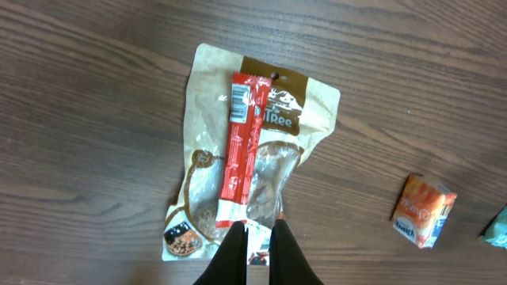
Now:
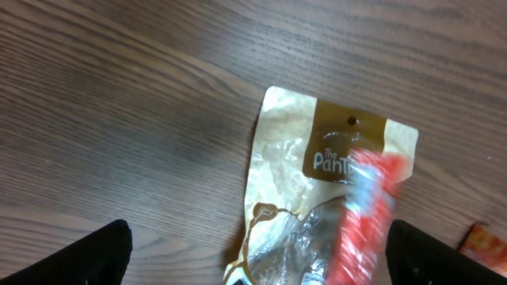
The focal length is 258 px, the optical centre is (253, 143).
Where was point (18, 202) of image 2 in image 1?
out of view
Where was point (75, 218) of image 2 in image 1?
[40, 189]
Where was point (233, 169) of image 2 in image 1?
[171, 136]
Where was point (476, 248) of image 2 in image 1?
[409, 196]
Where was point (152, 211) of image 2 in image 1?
[106, 179]
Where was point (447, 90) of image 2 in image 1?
[355, 52]
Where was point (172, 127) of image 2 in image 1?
[111, 103]
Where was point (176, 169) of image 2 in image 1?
[121, 139]
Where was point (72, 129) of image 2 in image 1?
[26, 110]
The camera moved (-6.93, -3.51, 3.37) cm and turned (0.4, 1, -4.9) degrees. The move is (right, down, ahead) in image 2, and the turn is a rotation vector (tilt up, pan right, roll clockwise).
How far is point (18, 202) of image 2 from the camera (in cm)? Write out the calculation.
Match in image 1: out of view, so can't triangulate
Depth by eye ≈ 20.6 cm
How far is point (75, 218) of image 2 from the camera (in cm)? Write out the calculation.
Match in image 1: (40, 189)
Lens distortion: small
Without the rotation = (40, 189) rotated by (-0.4, -1, 4.9) degrees = (29, 173)
Shift in x = 29 − 75 = -46 px
Pixels from centre = 29 − 253 = -224 px
Depth = (focal length × move right − pixels from centre × move ahead) / shift = (258 × (-6.93) − (-224) × 3.37) / (-46) = (-1787.94 − (-754.88)) / (-46) = -1033.06 / (-46) = 22.5 cm
